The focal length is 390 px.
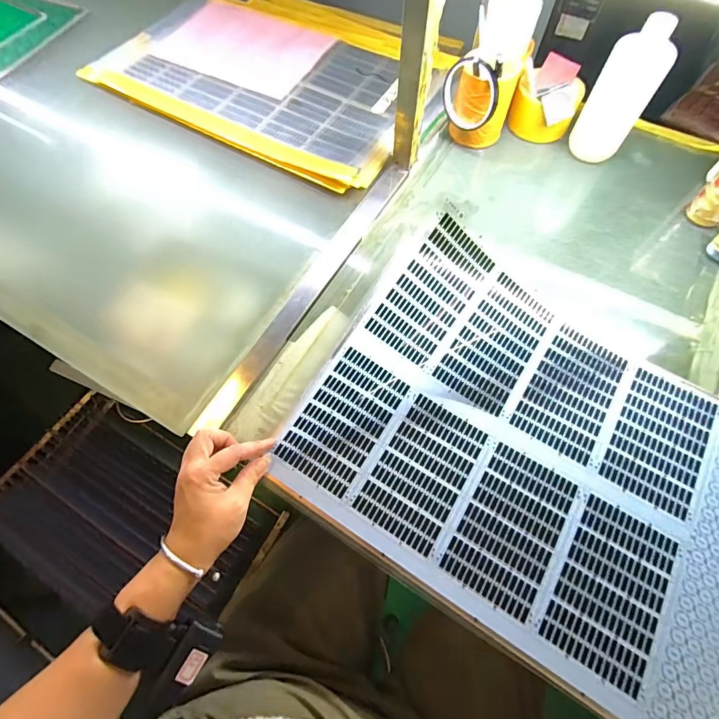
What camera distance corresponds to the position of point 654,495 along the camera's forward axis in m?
0.409

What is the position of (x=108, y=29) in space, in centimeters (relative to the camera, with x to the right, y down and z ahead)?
(-71.3, -93.8, 110.6)

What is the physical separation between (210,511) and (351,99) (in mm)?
658

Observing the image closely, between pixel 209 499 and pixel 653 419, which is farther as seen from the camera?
pixel 653 419

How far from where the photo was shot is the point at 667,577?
0.374 metres

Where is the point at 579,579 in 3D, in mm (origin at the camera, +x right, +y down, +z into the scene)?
(212, 212, 374)

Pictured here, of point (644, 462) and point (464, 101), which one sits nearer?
point (644, 462)

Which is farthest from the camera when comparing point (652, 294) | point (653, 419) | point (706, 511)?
point (652, 294)

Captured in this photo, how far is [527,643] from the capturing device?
353 millimetres

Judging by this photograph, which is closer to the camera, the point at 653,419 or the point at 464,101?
the point at 653,419

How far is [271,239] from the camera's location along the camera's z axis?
55.7cm

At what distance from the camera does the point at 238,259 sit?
1.813 ft

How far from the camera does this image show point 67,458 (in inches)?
36.86

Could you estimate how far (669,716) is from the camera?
0.331 m

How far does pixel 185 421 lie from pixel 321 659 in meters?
0.320

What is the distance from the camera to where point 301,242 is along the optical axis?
1.797ft

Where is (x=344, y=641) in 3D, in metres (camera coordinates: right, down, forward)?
(-0.018, 0.339, 0.468)

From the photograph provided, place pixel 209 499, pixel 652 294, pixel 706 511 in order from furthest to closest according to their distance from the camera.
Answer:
pixel 652 294, pixel 706 511, pixel 209 499

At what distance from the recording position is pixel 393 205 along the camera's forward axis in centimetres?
57.2

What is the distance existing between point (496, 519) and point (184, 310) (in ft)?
1.518

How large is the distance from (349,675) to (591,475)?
356 mm

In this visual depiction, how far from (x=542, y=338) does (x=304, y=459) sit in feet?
1.012

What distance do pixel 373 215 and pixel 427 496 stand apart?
0.387m
